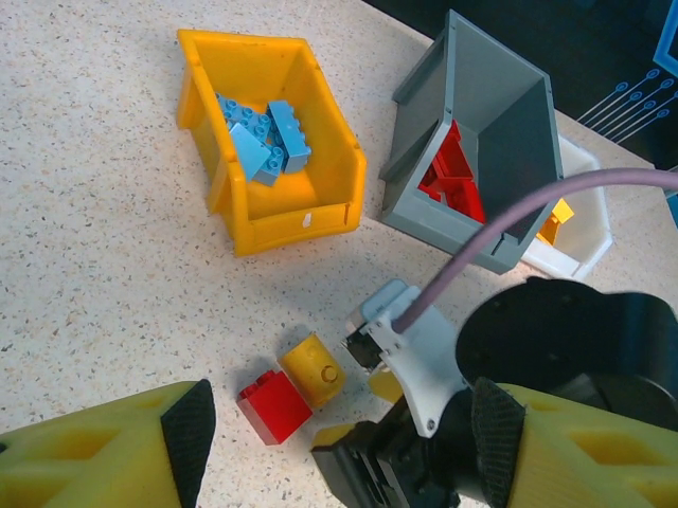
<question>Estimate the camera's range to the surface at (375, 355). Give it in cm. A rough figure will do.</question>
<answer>23cm.</answer>
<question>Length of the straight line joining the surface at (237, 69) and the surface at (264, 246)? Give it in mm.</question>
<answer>168mm.</answer>
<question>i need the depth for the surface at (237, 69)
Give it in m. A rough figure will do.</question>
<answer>0.37m.</answer>
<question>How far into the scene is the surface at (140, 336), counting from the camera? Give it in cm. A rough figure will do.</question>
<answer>29cm.</answer>
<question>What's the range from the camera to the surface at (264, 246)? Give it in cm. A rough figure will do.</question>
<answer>33cm.</answer>
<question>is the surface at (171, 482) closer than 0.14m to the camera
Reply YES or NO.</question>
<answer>YES.</answer>
